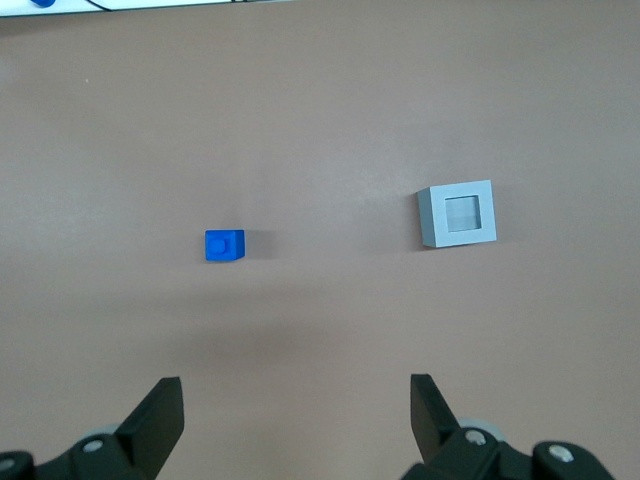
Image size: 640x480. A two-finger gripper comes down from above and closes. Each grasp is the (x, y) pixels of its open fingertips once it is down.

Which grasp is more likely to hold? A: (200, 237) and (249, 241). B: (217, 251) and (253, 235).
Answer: A

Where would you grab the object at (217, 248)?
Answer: [[198, 244], [253, 243]]

